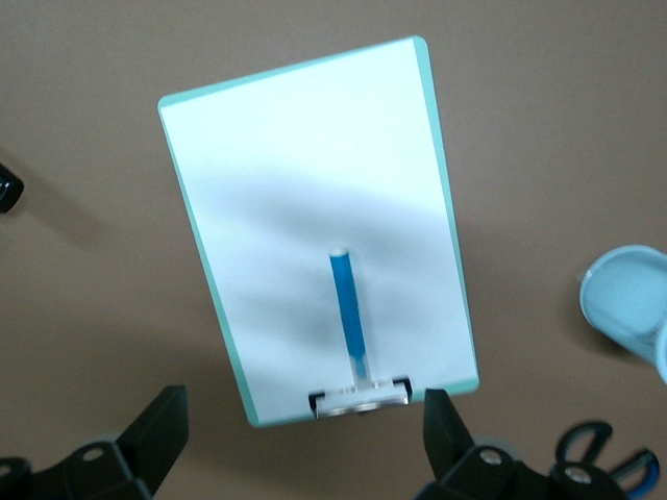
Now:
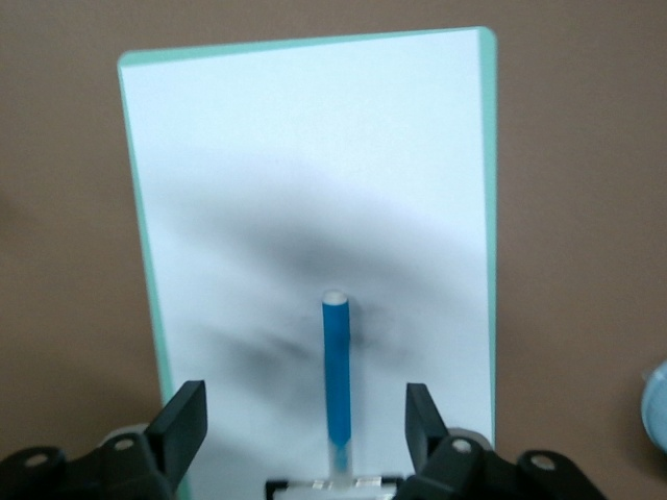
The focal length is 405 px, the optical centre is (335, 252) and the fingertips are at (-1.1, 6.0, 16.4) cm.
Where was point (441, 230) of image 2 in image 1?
[409, 196]
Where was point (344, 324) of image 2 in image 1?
[348, 270]
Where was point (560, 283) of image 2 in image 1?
[503, 218]
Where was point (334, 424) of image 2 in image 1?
[351, 343]
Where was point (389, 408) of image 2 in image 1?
[391, 328]
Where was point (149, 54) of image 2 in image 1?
[179, 96]
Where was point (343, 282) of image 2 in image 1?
[344, 240]
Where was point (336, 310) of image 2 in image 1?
[340, 261]
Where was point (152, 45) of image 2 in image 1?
[180, 89]
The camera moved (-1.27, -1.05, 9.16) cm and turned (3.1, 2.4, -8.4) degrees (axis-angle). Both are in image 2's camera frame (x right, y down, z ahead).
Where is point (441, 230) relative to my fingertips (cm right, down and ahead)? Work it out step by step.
In image 1: (409, 196)
Lens distortion: small
With the camera's turn undone = (409, 196) rotated by (-3.1, -2.4, 8.4) degrees = (397, 228)
Parallax in x = 397 - 441 = -44 px
Pixels from centre = 397 - 335 = 62 px
Depth = (focal length * move right - pixels from centre * move ahead) / parallax = (405 * (-1.27) - 62 * 9.16) / (-44) = (-514.35 - 567.92) / (-44) = -1082.27 / (-44) = 24.6 cm
Right of the camera = (x - centre x) * depth / focal length = (441 - 335) * 24.6 / 405 = 6.4 cm
Down from the camera = (y - centre y) * depth / focal length = (230 - 252) * 24.6 / 405 = -1.3 cm
Offset = (right, down, depth) - fingertips = (6.4, -1.3, 24.6) - (-1.1, 6.0, 16.4) = (7.5, -7.3, 8.2) cm
Is that point where the fingertips would close? no
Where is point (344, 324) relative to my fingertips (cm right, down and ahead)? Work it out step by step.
In image 1: (348, 270)
Lens distortion: small
With the camera's turn undone = (348, 270) rotated by (-3.1, -2.4, 8.4) degrees = (327, 292)
Parallax in y = 292 - 324 = -32 px
Pixels from centre = 292 - 252 = 40 px
Depth = (focal length * move down - pixels from centre * move ahead) / parallax = (405 * (-1.05) - 40 * 9.16) / (-32) = (-425.25 - 366.4) / (-32) = -791.65 / (-32) = 24.7 cm
Right of the camera = (x - centre x) * depth / focal length = (344 - 335) * 24.7 / 405 = 0.5 cm
Down from the camera = (y - centre y) * depth / focal length = (324 - 252) * 24.7 / 405 = 4.4 cm
Offset = (right, down, depth) - fingertips = (0.5, 4.4, 24.7) - (-1.1, 6.0, 16.4) = (1.6, -1.6, 8.3) cm
Is that point where the fingertips would close? no
